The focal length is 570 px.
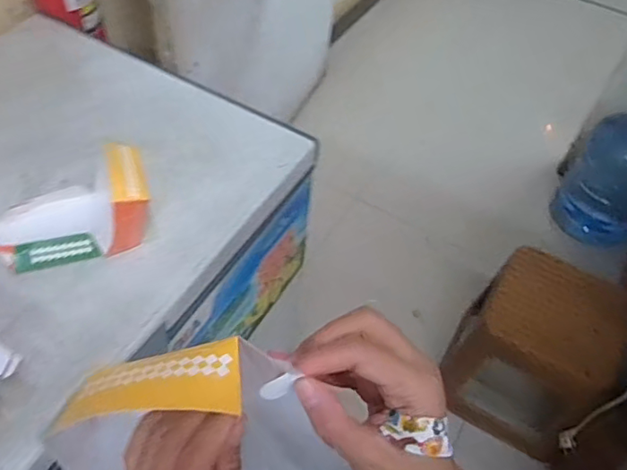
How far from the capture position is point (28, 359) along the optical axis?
2.073 feet

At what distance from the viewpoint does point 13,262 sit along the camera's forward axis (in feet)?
2.261

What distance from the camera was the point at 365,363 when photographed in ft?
0.915

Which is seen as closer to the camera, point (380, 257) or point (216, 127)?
point (216, 127)

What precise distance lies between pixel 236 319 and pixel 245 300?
0.113 feet

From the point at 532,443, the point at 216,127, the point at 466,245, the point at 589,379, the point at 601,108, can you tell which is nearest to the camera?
the point at 216,127

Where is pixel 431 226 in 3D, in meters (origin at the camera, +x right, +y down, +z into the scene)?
(0.398, -0.027, 1.943)

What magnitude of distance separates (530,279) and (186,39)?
3.109ft

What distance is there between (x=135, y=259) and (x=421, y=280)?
4.365ft

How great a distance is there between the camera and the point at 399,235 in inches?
76.34

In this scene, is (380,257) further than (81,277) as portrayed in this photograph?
Yes

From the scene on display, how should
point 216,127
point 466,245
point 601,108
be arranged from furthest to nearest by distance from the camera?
1. point 601,108
2. point 466,245
3. point 216,127

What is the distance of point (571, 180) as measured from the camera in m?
1.863

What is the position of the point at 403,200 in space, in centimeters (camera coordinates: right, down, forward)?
(30.8, -11.7, 196.1)

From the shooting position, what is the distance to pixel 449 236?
1.934 metres

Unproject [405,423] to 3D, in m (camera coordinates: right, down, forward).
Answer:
(0.045, 0.092, 0.281)

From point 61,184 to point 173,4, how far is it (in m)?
0.556

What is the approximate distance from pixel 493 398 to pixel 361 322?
4.284 ft

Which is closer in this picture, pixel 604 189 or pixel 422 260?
pixel 604 189

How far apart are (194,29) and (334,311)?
911 mm

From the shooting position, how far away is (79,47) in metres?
0.956

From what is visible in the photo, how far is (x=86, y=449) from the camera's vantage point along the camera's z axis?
1.022 ft

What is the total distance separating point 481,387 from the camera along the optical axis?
4.825 ft
